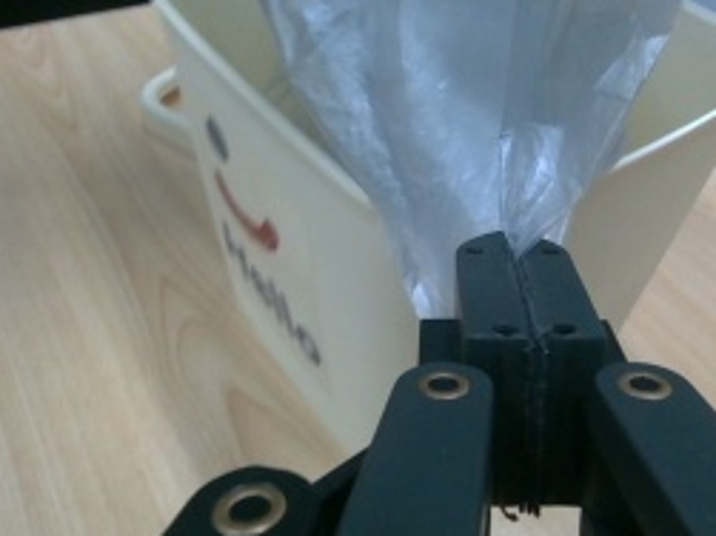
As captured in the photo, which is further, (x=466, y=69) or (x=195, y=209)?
(x=195, y=209)

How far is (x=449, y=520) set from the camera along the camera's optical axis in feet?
0.169

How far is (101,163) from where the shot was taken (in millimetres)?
363

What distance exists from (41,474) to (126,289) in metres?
0.087

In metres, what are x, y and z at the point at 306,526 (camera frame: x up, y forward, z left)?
(-0.022, 0.056, 0.004)

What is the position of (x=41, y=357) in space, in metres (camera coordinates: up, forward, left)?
(-0.036, 0.277, 0.127)

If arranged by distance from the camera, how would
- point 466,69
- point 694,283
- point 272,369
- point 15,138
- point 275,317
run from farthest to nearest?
point 15,138
point 694,283
point 272,369
point 275,317
point 466,69

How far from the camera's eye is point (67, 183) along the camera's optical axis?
352 millimetres

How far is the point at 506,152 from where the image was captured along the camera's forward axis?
117 millimetres

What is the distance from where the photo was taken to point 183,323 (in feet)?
0.943

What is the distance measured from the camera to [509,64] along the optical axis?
11.8cm

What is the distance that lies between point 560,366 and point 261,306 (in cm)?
19.0

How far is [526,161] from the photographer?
116 mm

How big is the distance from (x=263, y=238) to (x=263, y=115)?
6.0 cm

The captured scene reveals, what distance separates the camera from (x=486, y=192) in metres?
0.116

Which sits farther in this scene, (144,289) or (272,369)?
(144,289)

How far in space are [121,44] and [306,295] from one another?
33.8 cm

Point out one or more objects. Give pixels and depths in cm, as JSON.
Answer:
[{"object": "bag", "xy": [463, 44], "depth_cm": 12.2}]
